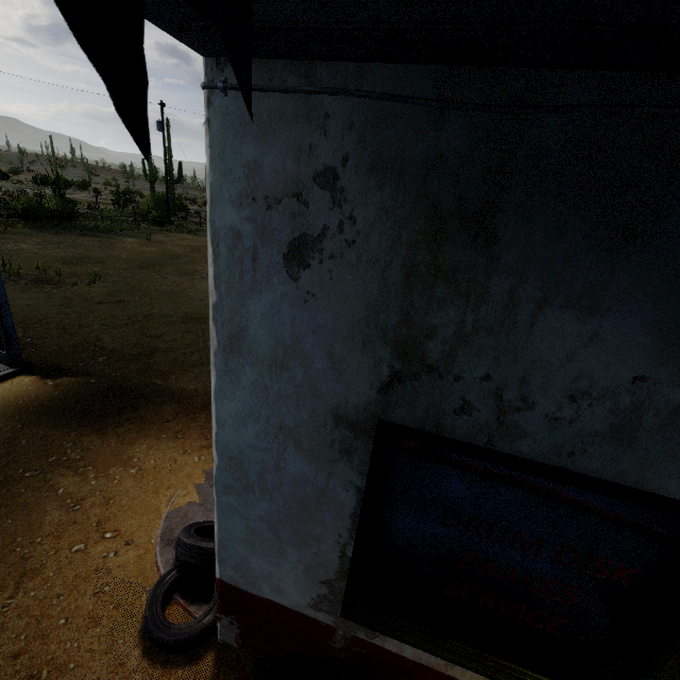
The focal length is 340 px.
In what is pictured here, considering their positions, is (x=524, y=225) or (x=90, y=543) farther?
(x=90, y=543)

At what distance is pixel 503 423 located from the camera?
5.06ft

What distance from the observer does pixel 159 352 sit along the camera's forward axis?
295 inches

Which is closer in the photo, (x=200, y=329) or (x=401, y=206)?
(x=401, y=206)

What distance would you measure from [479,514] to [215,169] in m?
2.15

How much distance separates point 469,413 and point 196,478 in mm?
4026

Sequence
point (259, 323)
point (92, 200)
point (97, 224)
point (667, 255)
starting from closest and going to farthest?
point (667, 255) < point (259, 323) < point (97, 224) < point (92, 200)

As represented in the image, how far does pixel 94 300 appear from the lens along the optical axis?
32.7 ft

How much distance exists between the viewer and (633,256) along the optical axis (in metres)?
1.20

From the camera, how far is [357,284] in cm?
152

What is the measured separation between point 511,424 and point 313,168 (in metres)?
1.41

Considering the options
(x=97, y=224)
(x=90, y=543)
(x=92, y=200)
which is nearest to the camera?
(x=90, y=543)

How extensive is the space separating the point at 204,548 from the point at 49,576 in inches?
58.8

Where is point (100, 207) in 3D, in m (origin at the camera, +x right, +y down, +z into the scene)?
(-23.52, -12.98, 33.38)

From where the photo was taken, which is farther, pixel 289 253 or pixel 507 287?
pixel 289 253

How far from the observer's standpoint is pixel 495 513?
69.7 inches

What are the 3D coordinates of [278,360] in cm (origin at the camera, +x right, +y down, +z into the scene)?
(-32, 11, 178)

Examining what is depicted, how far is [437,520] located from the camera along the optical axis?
189 cm

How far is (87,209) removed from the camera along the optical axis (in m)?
29.3

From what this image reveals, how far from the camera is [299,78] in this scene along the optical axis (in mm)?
1316

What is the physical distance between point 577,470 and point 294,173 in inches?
70.6

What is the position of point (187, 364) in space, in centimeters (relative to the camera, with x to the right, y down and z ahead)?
(-321, 52, 715)

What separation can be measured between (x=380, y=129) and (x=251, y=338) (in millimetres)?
1118
